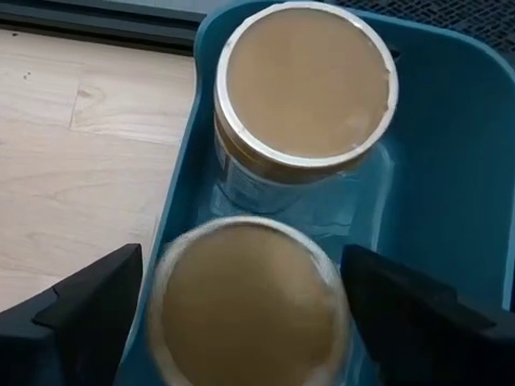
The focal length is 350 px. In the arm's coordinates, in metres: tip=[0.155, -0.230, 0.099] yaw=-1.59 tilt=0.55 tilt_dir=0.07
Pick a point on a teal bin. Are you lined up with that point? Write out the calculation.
Teal bin: pixel (466, 172)
Going straight down, the gripper lands at: (236, 259)
Gap right in the image ≈ 0.112 m
Gap up in the image ≈ 0.041 m
Image right, in the arm's axes = (cos(yaw), sin(yaw)) = (cos(-1.59), sin(-1.59)) = (-0.019, -1.000)
Image up, in the arm's axes = (-sin(yaw), cos(yaw)) = (1.000, -0.019)
Move = gap right · image right + gap up · image up = 0.112 · (-0.019, -1.000) + 0.041 · (1.000, -0.019) = (0.039, -0.113) m
Target = tip + move = (0.155, -0.230) + (0.039, -0.113) = (0.194, -0.343) m
Distance to move = √(0.039² + (-0.113)²) = 0.120 m
Lined up (within 0.02 m)? 0.120 ≥ 0.02, so no
